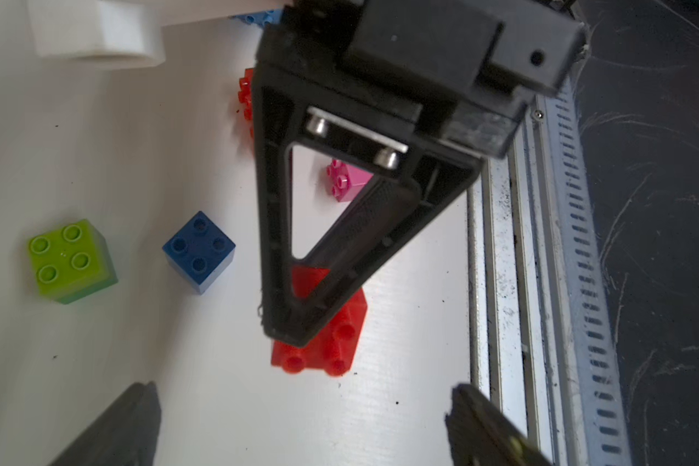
1. If a line-scan sensor read this frame column by column starting from the left edge, which would it capture first, the lime-on-green brick located at (73, 269) or the blue brick located at (197, 248)?
The lime-on-green brick
2. Which would survive longer if the image were gradually cropped from the left: the blue brick located at (197, 248) or the lime-on-green brick located at (73, 269)?
The blue brick
